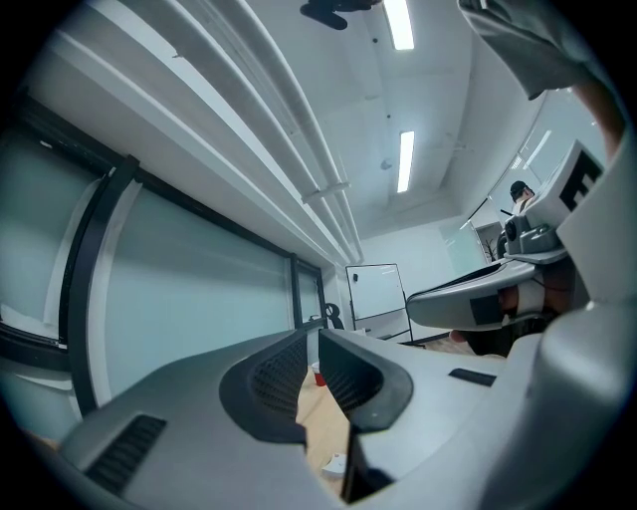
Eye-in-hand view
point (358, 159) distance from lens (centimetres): 215
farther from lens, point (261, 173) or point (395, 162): point (395, 162)
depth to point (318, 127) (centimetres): 70
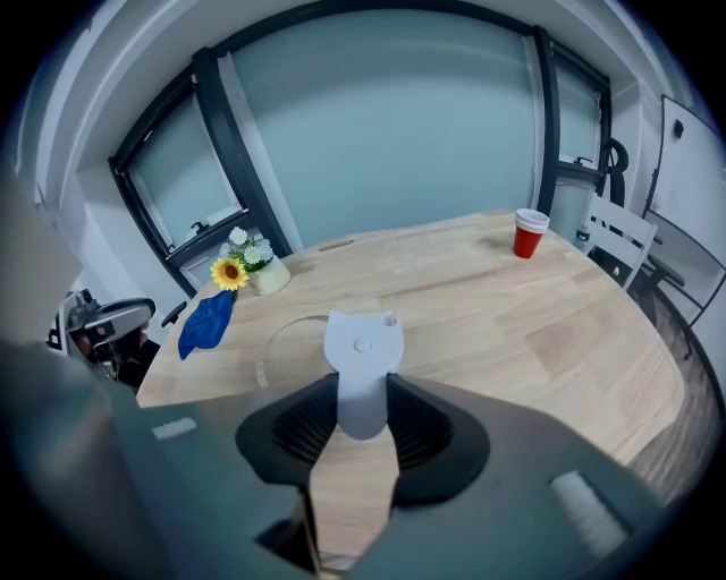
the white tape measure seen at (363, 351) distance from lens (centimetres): 12
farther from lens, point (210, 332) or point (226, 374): point (210, 332)
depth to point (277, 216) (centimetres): 81
